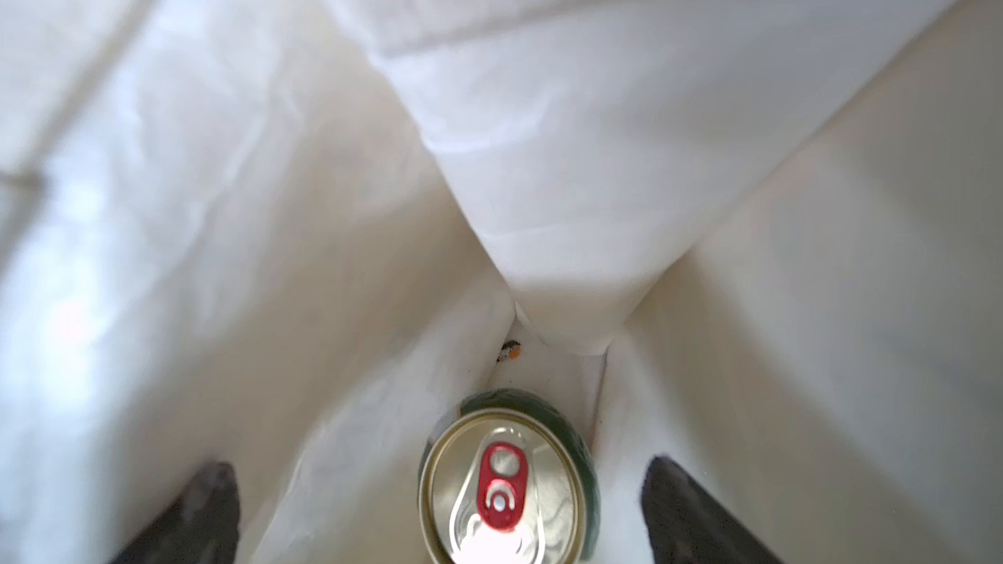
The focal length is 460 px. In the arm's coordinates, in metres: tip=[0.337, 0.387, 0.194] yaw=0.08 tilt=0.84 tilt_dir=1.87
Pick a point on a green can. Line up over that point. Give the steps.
Green can: pixel (511, 529)
Going straight down, the gripper lands at: (486, 456)
Gap right in the picture ≈ 0.007 m
Gap up in the picture ≈ -0.021 m
Picture right, in the arm's axes = (cos(yaw), sin(yaw)) = (cos(0.08), sin(0.08)) = (0.997, 0.080)
Picture up, in the arm's axes = (-sin(yaw), cos(yaw)) = (-0.080, 0.997)
Move = gap right × picture right + gap up × picture up = 0.007 × (0.997, 0.080) + (-0.021) × (-0.080, 0.997) = (0.009, -0.020) m
Target = tip + move = (0.337, 0.387) + (0.009, -0.020) = (0.346, 0.367) m
Length of the move = √(0.009² + (-0.020)²) = 0.022 m
Already lined up (within 0.02 m)? 0.022 ≥ 0.02, so no
